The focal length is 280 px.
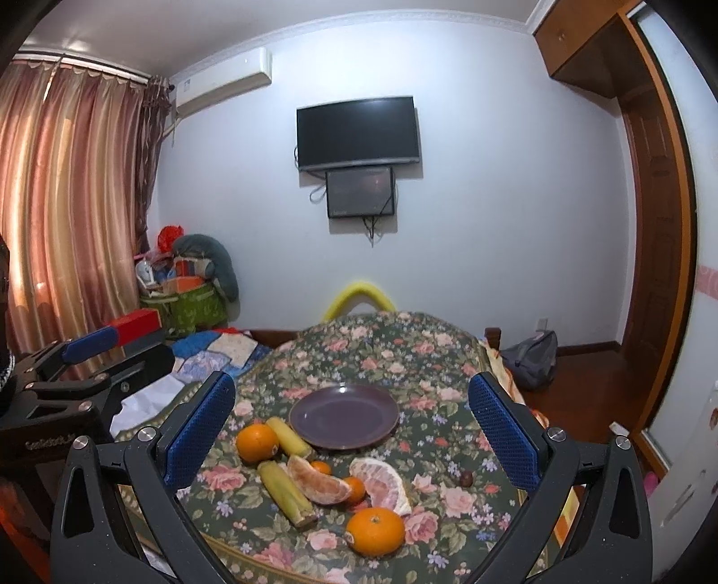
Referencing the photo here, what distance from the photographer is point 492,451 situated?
0.358 meters

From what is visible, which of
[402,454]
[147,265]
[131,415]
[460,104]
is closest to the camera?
[402,454]

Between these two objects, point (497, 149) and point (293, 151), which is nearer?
point (497, 149)

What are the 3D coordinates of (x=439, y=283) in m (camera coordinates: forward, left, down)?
(1.653, -0.541, -0.088)

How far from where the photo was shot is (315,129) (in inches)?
57.59

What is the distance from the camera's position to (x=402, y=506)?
0.264 m

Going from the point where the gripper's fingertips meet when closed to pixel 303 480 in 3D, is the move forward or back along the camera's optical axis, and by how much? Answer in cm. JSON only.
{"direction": "forward", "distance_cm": 17.3}

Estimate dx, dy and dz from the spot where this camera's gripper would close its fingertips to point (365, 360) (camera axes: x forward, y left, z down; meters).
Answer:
(0.595, -0.037, 0.128)

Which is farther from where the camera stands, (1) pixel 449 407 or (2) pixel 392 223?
(2) pixel 392 223

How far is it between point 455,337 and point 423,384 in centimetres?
28.5

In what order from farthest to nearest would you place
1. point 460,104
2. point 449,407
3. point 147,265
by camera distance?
point 147,265
point 460,104
point 449,407

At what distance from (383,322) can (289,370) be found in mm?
329

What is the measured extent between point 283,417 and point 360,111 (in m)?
1.635

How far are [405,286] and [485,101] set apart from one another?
1351 mm

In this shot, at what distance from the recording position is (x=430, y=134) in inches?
55.90

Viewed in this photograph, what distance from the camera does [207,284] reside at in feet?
5.672

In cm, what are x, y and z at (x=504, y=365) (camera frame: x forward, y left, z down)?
(137.9, -87.4, 38.1)

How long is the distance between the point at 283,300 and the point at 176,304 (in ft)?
2.398

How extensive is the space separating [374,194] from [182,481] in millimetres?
1596

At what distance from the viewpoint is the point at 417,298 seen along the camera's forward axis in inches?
66.94

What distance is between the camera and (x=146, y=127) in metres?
1.452

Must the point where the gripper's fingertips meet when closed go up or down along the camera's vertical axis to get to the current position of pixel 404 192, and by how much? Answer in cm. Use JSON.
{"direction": "up", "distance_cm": 65.9}

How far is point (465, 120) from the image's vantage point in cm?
135.0

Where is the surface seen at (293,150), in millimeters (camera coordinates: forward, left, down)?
(1590, 374, -954)

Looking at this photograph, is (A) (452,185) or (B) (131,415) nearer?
(B) (131,415)

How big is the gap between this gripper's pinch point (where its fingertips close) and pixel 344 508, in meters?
0.270

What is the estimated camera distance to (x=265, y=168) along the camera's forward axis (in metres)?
1.650
